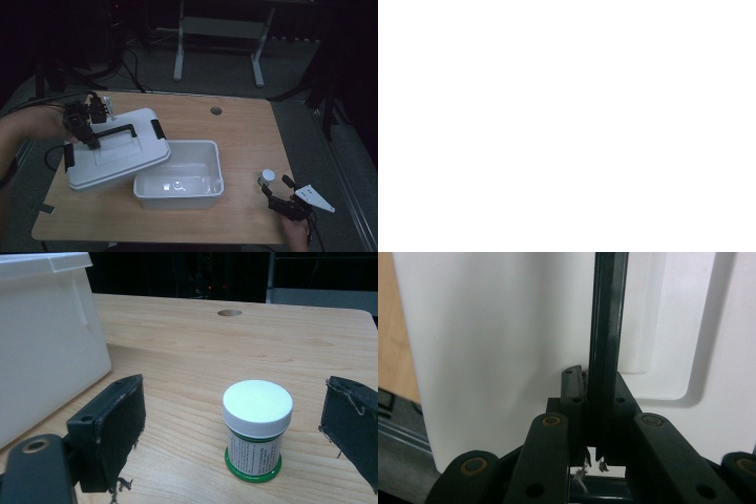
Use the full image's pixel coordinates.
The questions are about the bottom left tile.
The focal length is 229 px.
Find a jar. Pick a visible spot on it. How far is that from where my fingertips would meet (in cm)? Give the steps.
Where the fingertips would meet: pixel (228, 391), depth ≈ 11.2 cm
Jar: pixel (257, 427), depth ≈ 12.0 cm
Forward = object depth - fingertip depth = 12.0 - 11.2 = 0.8 cm
Right of the fingertips ≈ 1.6 cm
Down from the fingertips ≈ 2.0 cm
Distance = sqrt(forward^2 + right^2 + down^2) = sqrt(0.8^2 + 1.6^2 + 2.0^2) = 2.7 cm
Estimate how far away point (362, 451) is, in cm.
7.5
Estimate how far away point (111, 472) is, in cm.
6.6
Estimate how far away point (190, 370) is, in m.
0.273
